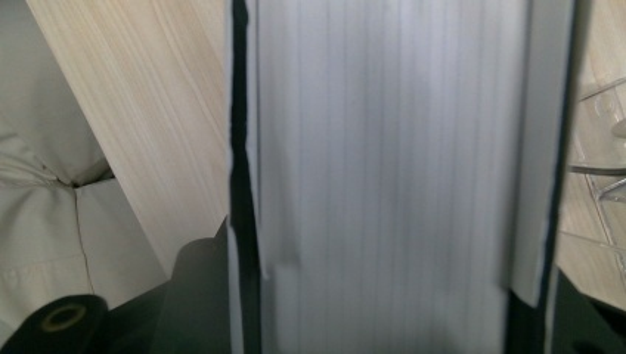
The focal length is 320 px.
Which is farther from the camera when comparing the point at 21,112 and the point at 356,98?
the point at 21,112

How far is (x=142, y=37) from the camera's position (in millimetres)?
235

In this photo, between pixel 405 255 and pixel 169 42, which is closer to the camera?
pixel 405 255

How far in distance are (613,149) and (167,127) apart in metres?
0.347

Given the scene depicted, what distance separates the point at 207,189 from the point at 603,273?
0.327 m

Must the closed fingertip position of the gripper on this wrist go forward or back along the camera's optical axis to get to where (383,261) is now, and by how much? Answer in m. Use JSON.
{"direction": "back", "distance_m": 0.053}

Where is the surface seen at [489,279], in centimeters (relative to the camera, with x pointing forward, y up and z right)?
(5.9, -1.9, 3.3)

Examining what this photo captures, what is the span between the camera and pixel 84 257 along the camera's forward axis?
305mm

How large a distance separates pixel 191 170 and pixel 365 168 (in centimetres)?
21.3

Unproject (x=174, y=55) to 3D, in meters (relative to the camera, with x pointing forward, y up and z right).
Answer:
(0.237, 0.090, -0.102)

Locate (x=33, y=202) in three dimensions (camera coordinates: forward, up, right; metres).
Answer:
(0.308, -0.026, -0.270)

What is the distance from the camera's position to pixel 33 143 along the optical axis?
31.1cm

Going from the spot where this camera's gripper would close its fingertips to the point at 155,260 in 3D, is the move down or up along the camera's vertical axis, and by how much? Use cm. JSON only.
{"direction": "down", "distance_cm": 7.5}

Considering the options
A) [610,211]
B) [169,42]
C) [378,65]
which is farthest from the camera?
[610,211]

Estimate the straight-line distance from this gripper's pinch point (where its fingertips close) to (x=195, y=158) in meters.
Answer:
0.164

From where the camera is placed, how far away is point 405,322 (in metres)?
0.060

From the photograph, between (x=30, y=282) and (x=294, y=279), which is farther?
(x=30, y=282)

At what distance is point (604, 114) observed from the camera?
0.248 meters

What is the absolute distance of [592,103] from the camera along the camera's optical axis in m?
0.247

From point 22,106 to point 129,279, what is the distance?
189mm

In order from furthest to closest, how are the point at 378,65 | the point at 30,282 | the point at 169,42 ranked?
the point at 30,282 → the point at 169,42 → the point at 378,65

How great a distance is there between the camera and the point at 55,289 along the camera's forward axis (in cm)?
29.6

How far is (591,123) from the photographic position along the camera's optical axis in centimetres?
24.9

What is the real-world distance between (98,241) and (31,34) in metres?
0.198

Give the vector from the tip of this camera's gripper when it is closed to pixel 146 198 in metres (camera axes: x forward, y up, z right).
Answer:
(0.132, -0.010, -0.135)

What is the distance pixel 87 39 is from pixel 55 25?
0.079 feet

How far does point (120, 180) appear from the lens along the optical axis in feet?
0.796
